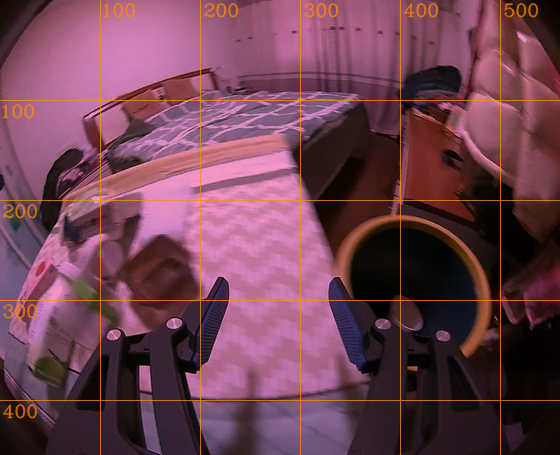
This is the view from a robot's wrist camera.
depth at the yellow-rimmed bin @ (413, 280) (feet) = 1.1
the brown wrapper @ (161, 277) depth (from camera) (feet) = 0.6
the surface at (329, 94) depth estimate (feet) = 5.7
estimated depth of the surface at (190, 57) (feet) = 6.7
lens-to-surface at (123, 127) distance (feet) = 5.5
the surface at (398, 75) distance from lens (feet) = 5.9
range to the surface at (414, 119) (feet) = 3.9
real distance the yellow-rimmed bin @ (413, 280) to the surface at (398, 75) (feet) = 8.9
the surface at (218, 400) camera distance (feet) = 0.4
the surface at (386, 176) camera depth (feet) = 5.7
